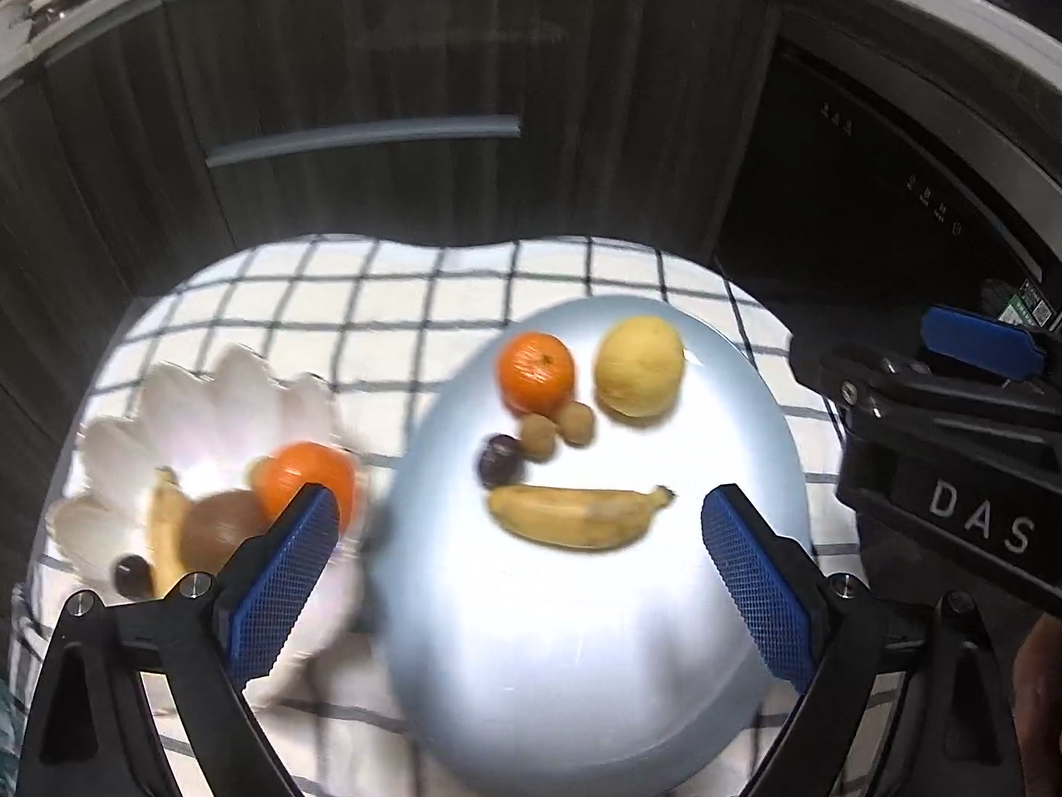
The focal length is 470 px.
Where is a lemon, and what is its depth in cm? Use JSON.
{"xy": [639, 376], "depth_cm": 25.1}
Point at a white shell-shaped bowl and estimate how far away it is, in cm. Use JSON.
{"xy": [197, 390], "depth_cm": 23.4}
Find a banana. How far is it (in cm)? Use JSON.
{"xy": [576, 516], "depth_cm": 21.8}
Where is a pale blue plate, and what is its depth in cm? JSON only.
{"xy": [588, 665], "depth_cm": 19.2}
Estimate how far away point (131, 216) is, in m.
0.72
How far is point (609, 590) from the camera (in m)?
0.22
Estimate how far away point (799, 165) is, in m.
0.57
